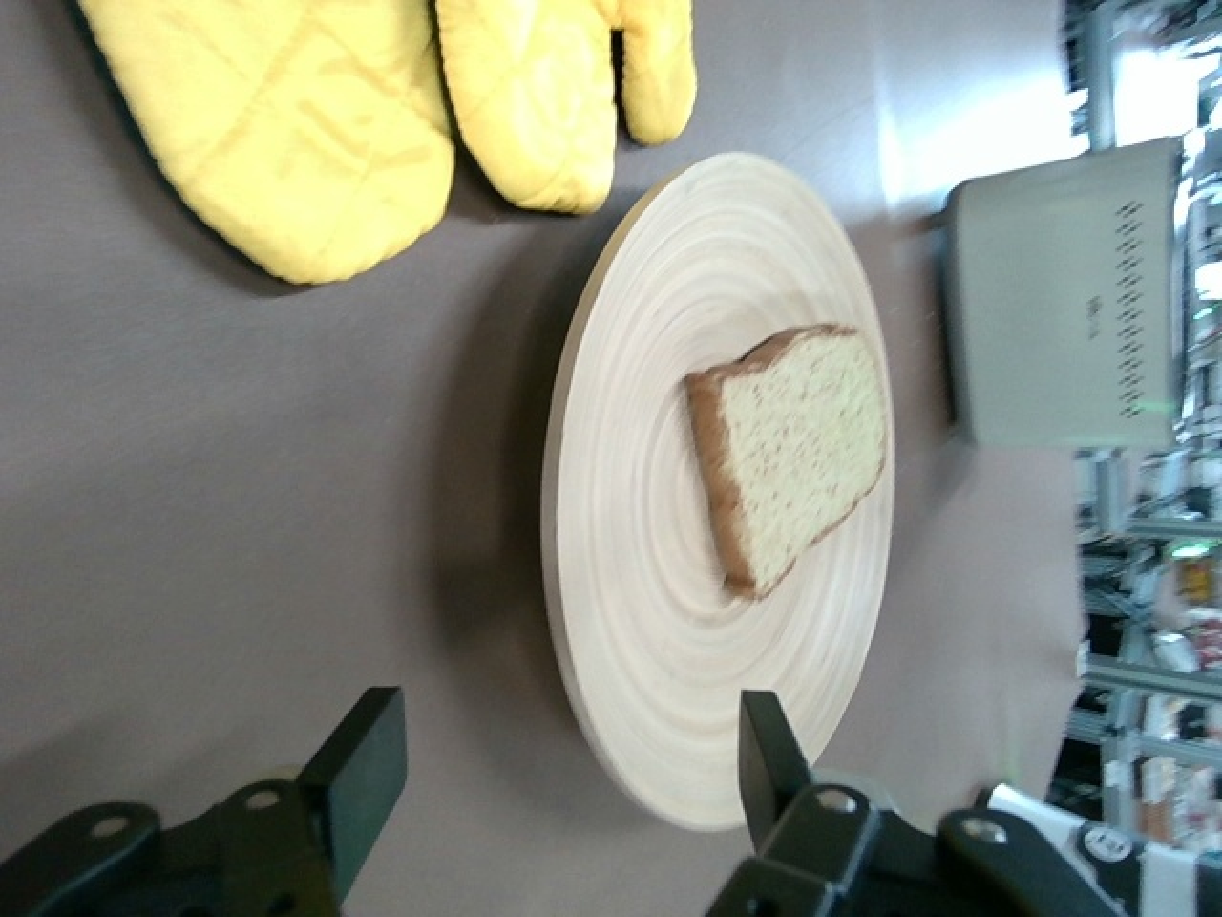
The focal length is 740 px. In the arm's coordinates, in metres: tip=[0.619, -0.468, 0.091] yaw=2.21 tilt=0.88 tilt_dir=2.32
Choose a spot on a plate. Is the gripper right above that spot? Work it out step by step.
Plate: pixel (732, 256)
Going straight down, the gripper lands at: (343, 674)
Offset right in the image ≈ 0.178 m
Offset up in the image ≈ 0.158 m
Image right, in the arm's axes = (cos(yaw), sin(yaw)) = (cos(2.21), sin(2.21)) = (-0.597, 0.803)
Image up, in the arm's axes = (-sin(yaw), cos(yaw)) = (-0.803, -0.597)
Move = offset right · image right + offset up · image up = 0.178 · (-0.597, 0.803) + 0.158 · (-0.803, -0.597) = (-0.233, 0.049) m
Goal = tip + move = (0.619, -0.468) + (-0.233, 0.049) = (0.386, -0.419) m
Length of the move = √((-0.233)² + 0.049²) = 0.238 m
Lined up (within 0.02 m)? 0.238 ≥ 0.02, so no
